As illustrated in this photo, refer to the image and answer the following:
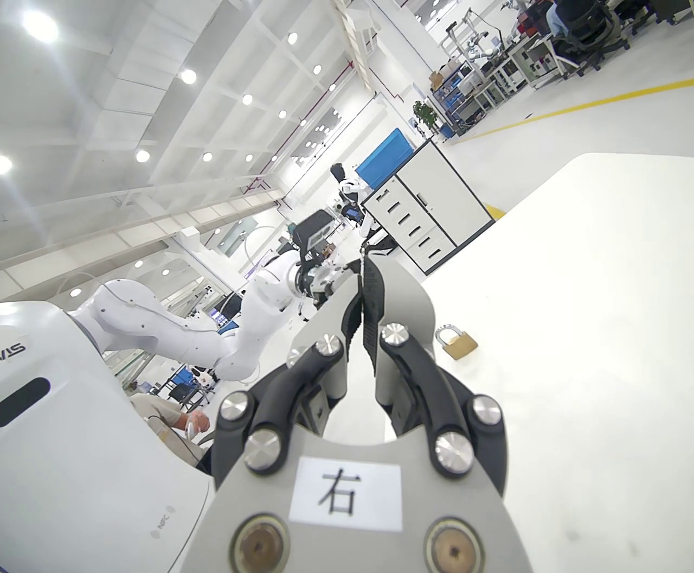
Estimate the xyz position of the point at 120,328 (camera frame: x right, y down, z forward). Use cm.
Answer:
(-44.2, 10.3, 47.4)

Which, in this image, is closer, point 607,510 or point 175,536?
point 607,510

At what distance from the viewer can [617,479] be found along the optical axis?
6.96 inches

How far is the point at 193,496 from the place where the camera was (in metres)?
0.368

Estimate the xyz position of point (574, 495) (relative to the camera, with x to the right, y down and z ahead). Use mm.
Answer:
(181, 178, 192)

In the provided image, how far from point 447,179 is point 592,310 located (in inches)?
74.41

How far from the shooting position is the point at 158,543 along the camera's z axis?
289 millimetres

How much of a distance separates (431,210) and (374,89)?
494.3 cm

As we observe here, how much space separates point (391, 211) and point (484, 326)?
177.4cm

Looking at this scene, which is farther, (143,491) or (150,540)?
(143,491)

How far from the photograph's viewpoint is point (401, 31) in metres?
4.493

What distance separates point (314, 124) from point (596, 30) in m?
4.802

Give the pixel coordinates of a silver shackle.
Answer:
(438, 333)

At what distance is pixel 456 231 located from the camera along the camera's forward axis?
2099 millimetres

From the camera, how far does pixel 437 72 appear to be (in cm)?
465.4

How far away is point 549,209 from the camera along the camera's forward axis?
19.06 inches

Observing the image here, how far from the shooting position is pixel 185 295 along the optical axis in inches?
207.48

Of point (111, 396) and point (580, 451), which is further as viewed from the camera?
point (111, 396)
